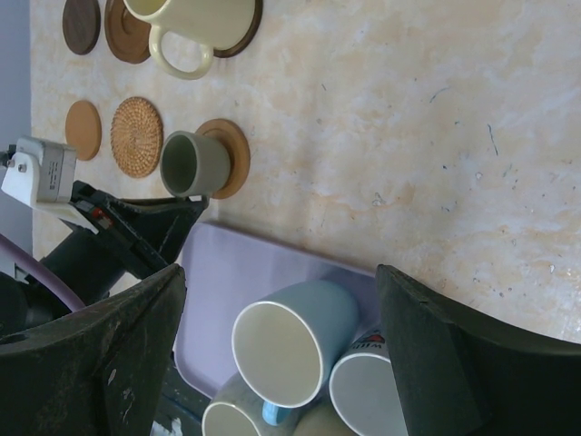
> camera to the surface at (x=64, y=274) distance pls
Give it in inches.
10.9
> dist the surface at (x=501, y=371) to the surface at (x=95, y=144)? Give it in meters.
0.584
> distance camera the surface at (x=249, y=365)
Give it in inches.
11.2
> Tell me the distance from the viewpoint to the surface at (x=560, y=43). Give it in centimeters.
23.9
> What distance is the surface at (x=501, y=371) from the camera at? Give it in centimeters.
6.3
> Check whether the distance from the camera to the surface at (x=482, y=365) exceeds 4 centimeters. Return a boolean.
True
